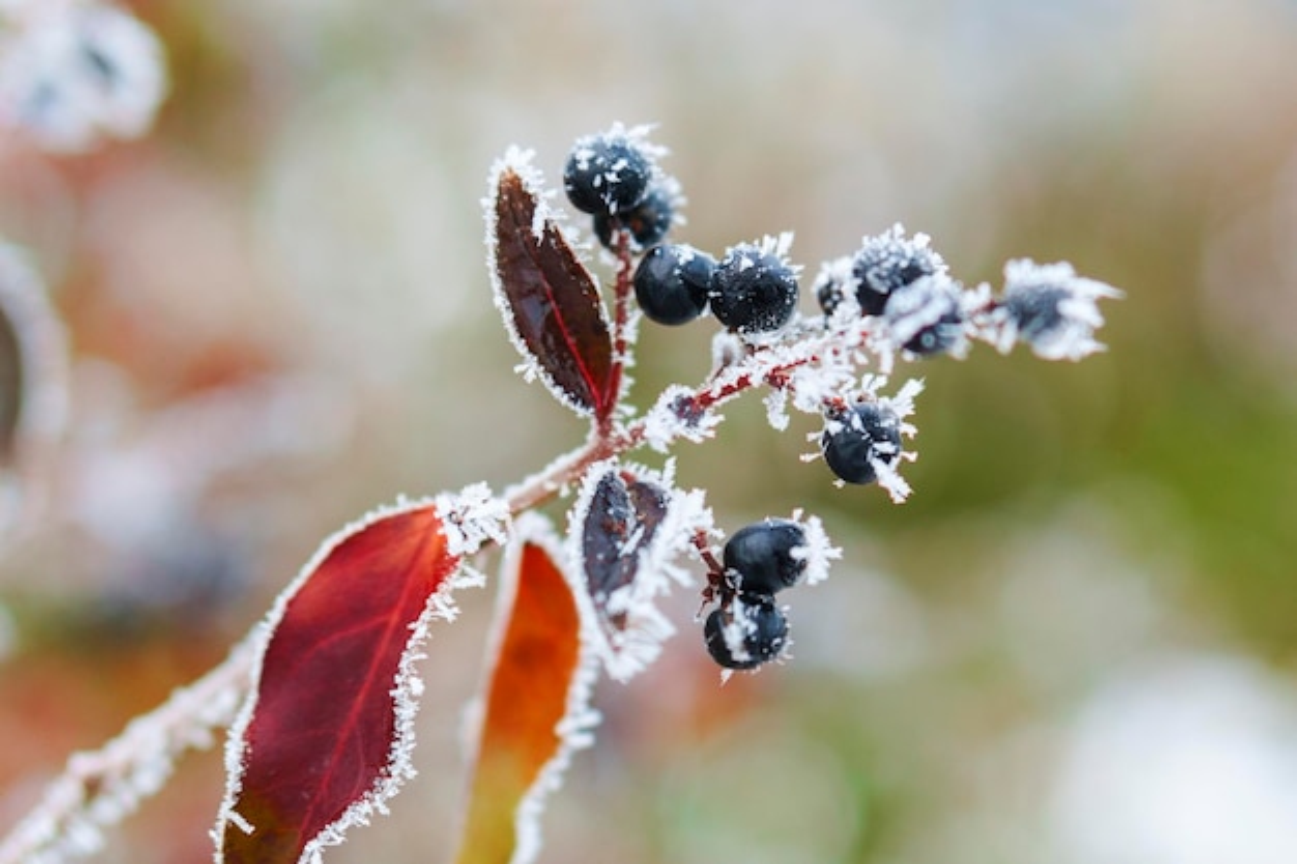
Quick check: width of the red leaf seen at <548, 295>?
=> Roughly 0.8 centimetres.
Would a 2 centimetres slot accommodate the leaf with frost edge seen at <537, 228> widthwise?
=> yes
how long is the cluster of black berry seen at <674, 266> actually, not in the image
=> 2.2 centimetres, roughly.
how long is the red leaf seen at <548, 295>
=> It's about 2.3 centimetres long.
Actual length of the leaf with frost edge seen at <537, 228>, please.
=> I'd put the leaf with frost edge seen at <537, 228> at 2.3 centimetres.
